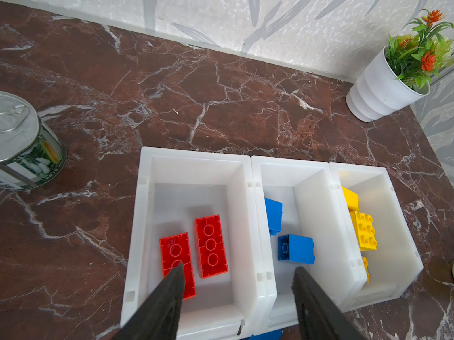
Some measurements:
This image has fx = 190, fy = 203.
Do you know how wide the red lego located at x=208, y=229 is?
Approx. 3.2 centimetres

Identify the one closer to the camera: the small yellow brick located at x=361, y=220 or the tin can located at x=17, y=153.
The tin can

